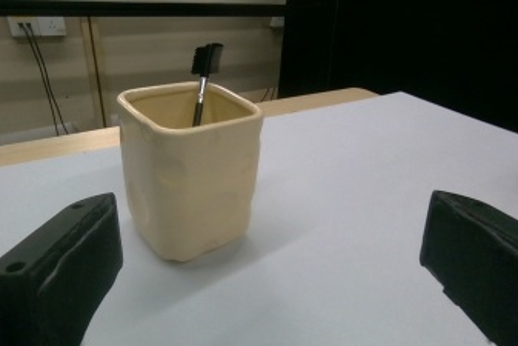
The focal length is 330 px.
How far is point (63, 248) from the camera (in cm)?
6.2
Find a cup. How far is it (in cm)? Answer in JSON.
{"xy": [189, 165], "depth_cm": 19.8}
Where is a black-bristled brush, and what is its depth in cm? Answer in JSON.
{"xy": [205, 66], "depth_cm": 25.6}
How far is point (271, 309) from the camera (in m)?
0.222
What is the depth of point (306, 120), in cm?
50.0
